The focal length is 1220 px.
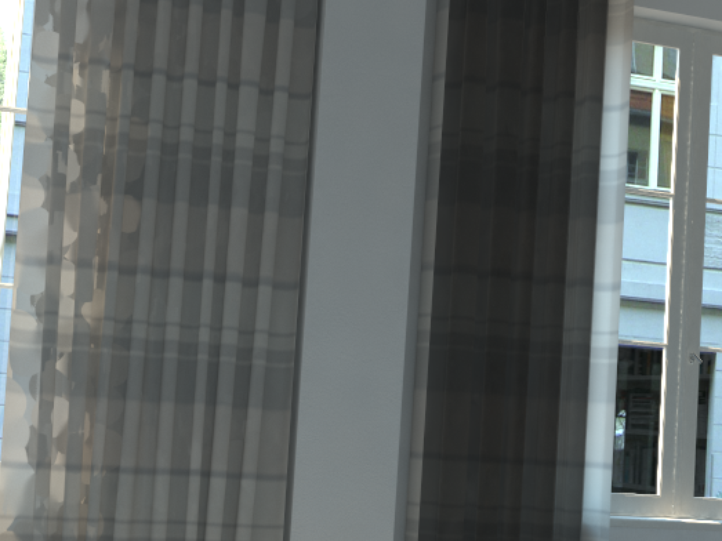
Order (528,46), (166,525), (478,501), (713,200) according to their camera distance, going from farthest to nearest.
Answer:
(713,200) → (528,46) → (478,501) → (166,525)

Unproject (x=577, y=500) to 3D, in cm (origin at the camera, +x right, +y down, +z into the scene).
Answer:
(79, 84, 447)

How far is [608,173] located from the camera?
475 centimetres

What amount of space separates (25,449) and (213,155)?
45.9 inches

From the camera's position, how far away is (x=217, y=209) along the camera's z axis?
4.18m

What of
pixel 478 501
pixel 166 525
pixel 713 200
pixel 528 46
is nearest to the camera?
pixel 166 525

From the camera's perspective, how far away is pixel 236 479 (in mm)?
4141

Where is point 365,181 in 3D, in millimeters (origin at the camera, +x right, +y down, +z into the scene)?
(13, -312, 4333)

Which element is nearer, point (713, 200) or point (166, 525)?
point (166, 525)

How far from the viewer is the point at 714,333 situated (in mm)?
4992

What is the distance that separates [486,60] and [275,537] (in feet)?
6.15

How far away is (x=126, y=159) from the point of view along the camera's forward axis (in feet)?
13.4

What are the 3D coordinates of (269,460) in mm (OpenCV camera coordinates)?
(-314, 655, 4188)

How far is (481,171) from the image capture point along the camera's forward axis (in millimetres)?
4469

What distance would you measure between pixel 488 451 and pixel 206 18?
1.82 m

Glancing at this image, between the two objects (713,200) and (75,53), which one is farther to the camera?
(713,200)

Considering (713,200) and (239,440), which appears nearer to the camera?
(239,440)

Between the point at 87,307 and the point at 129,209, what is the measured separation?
0.38 m

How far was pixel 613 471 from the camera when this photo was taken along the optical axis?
479 cm

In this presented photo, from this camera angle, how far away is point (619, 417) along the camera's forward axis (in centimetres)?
482

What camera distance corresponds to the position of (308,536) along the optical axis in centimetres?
414

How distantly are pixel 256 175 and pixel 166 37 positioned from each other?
558 mm

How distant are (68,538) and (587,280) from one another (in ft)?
6.81
